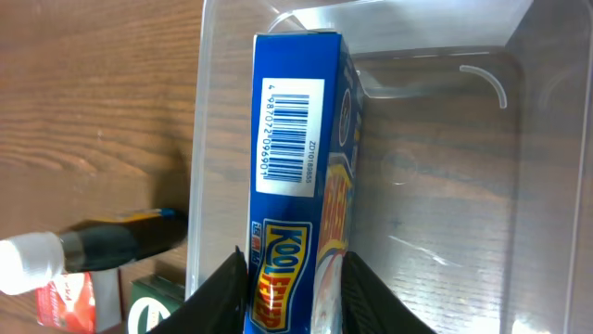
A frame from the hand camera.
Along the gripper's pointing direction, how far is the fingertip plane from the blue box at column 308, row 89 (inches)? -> 0.4 in more.
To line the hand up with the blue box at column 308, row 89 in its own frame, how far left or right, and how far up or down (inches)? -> It's 0.2 in right and 2.2 in up in the gripper's frame.
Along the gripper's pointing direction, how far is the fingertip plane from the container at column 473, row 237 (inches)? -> 2.3 in more.
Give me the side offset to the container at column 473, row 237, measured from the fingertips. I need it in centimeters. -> It's 9.6 cm right.
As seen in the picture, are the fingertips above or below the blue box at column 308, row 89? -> The fingertips appear below the blue box at column 308, row 89 in the picture.
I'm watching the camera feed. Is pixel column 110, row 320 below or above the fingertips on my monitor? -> In the photo, pixel column 110, row 320 is below the fingertips.
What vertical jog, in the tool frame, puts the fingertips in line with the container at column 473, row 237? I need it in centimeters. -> The gripper should go 3.1 cm down.
